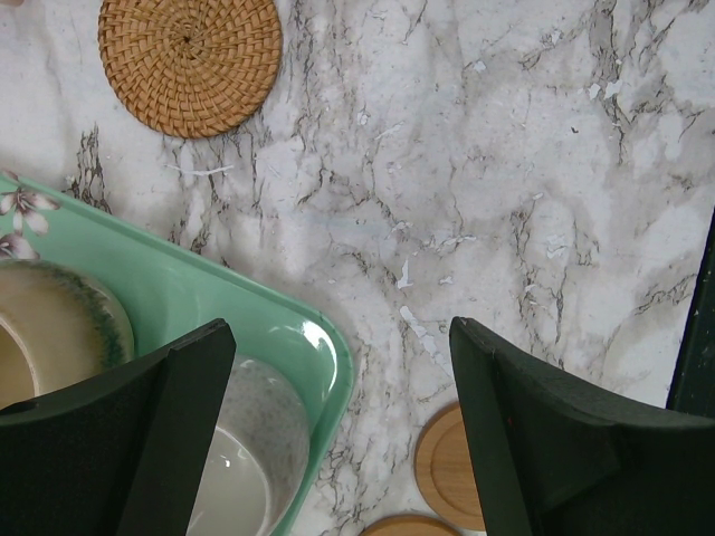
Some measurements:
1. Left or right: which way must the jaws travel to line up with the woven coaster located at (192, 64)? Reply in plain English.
Left, no doubt.
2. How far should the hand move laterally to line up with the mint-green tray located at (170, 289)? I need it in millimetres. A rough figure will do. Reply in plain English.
Around 111 mm left.
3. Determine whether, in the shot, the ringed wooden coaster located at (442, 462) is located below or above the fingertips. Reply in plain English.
In the shot, the ringed wooden coaster located at (442, 462) is below the fingertips.
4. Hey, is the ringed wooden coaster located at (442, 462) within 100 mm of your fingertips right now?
No.
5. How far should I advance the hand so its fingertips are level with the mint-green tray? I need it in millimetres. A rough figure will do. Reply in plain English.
Looks like 86 mm.
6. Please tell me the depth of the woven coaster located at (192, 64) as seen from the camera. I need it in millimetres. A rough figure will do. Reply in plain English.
253 mm.
